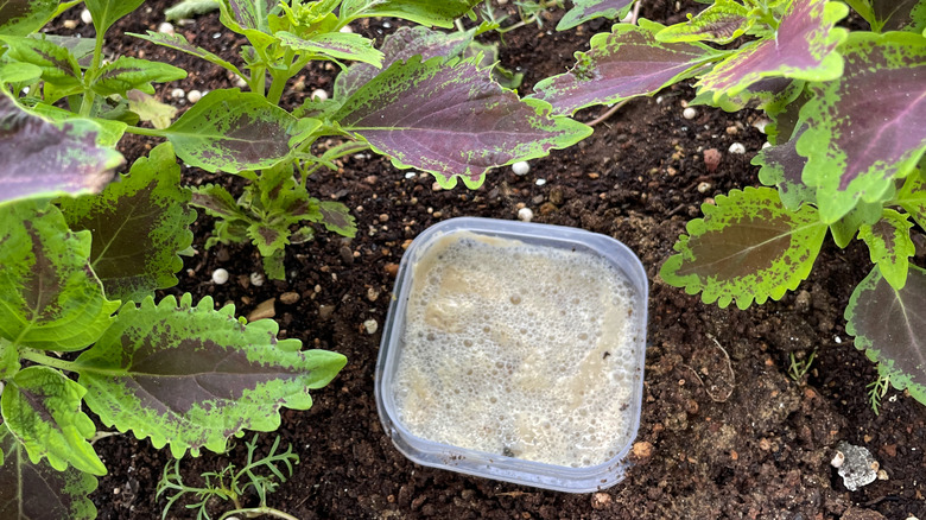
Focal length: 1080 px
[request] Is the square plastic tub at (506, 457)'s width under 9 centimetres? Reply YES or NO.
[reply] NO
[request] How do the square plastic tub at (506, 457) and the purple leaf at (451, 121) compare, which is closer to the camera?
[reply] It looks like the purple leaf is nearer.
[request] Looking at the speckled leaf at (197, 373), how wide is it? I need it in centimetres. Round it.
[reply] I'd put it at 5 centimetres.
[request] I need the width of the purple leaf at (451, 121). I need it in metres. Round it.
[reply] Somewhere near 0.05 metres.
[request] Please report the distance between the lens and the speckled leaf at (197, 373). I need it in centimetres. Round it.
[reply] Roughly 38 centimetres from the viewpoint.
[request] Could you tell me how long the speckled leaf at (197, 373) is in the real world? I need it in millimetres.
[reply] Roughly 87 millimetres.
